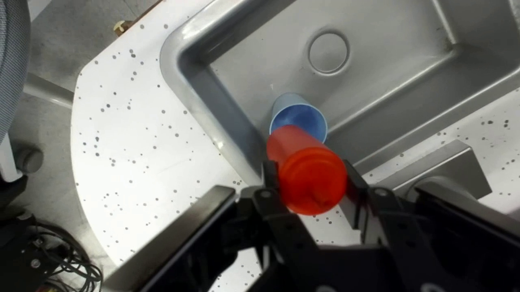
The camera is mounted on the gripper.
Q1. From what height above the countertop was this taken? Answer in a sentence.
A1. It's 9.4 inches up.

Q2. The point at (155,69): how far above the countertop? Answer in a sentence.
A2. Its height is 0.0 inches.

